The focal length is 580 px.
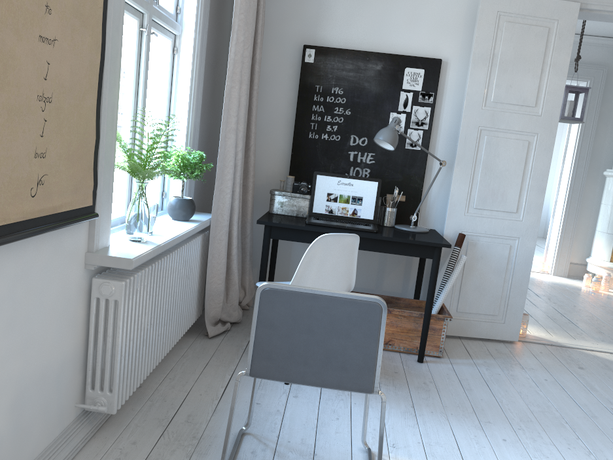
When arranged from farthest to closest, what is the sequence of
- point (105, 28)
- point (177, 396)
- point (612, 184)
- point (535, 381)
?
point (612, 184) > point (535, 381) > point (177, 396) > point (105, 28)

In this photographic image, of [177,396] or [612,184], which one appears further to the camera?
[612,184]

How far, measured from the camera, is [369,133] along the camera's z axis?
4.07 m

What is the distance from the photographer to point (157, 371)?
2.98 meters

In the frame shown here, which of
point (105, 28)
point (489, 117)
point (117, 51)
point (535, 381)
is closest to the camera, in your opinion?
point (105, 28)

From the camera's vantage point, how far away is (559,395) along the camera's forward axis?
332 cm

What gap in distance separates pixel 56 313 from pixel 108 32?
1.01 m

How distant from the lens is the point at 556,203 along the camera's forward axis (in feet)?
24.0

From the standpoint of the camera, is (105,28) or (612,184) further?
(612,184)

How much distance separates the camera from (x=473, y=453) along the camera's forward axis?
99.8 inches

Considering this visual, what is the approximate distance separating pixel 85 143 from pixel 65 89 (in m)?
0.23

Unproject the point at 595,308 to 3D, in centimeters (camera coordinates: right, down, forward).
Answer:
(279, 76, 563)

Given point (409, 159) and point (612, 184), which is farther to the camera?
point (612, 184)

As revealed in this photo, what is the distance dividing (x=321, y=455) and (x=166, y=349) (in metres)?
1.00

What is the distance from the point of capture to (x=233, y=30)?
3.20 meters

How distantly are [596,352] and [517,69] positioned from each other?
6.89ft

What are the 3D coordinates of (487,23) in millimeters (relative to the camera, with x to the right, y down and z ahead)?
(1172, -1342, 3807)

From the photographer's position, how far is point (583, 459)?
8.55 ft

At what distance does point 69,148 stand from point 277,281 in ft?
8.55

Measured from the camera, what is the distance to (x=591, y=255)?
6.91 meters

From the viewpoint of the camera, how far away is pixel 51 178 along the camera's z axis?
177 cm

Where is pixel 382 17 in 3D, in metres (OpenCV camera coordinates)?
(0.52, -1.45, 4.01)

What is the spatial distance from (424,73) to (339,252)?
1682mm
